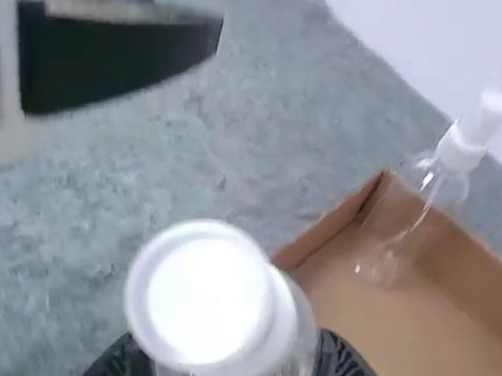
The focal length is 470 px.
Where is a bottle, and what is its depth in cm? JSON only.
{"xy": [396, 234], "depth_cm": 30.2}
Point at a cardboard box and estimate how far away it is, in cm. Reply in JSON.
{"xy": [466, 343], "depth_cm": 32.6}
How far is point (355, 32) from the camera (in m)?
0.53
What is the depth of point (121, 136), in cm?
35.5
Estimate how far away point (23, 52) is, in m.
0.10
